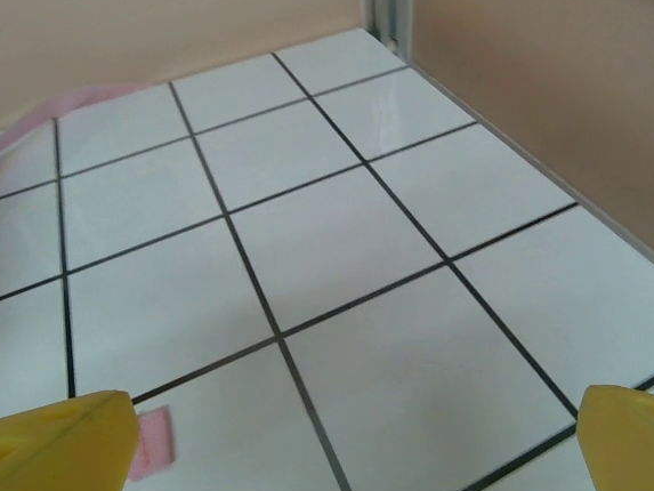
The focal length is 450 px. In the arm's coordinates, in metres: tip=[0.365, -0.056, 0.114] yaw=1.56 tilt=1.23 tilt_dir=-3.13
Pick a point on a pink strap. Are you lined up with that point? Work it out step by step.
Pink strap: at (58, 105)
Where the gripper would land if it went straight down: below the picture
Error right in the picture ≈ -0.262 m
Error up in the picture ≈ 0.324 m
Picture right, in the arm's axes = (cos(yaw), sin(yaw)) = (cos(1.56), sin(1.56)) = (0.011, 1.000)
Picture up, in the arm's axes = (-sin(yaw), cos(yaw)) = (-1.000, 0.011)
Move = error right × picture right + error up × picture up = -0.262 × (0.011, 1.000) + 0.324 × (-1.000, 0.011) = (-0.327, -0.258) m
New position = tip + move = (0.365, -0.056) + (-0.327, -0.258) = (0.038, -0.314) m
Distance to move = √((-0.327)² + (-0.258)²) = 0.417 m
Lined up (within 0.02 m)? 0.417 ≥ 0.02, so no
